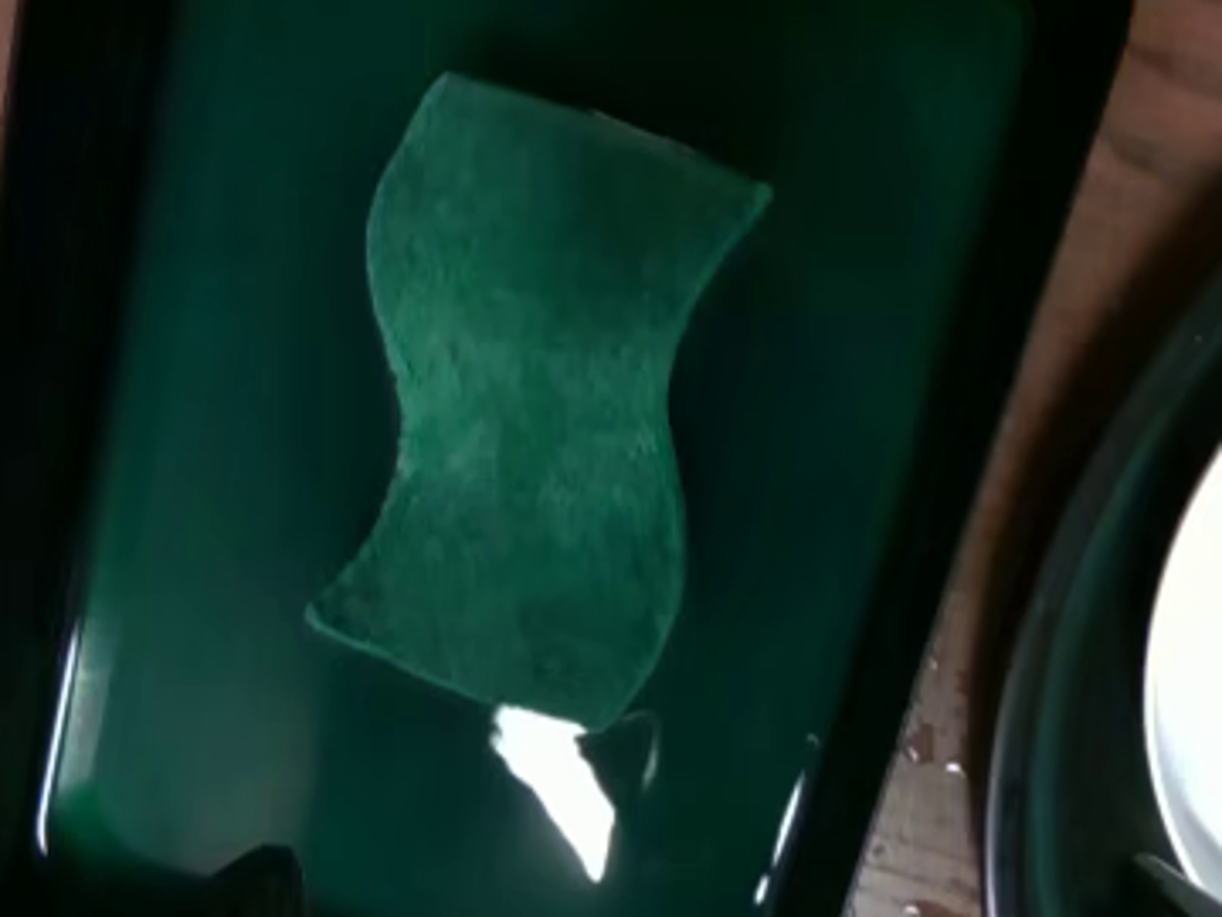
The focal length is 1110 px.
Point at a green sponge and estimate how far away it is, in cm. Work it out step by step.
Location: (554, 229)
Opposite edges: (463, 693), (589, 112)
Size in the image = √((589 - 463)² + (693 - 112)²) = 595 px
Real size ≈ 11.5 cm
Distance = focal length · real size / size in the image = 1110 · 11.5 / 595 = 21.5 cm
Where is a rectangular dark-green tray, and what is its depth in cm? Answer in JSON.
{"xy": [874, 56], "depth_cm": 22.7}
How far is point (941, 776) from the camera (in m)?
0.258
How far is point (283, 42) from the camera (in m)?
0.228
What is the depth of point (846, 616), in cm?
24.9
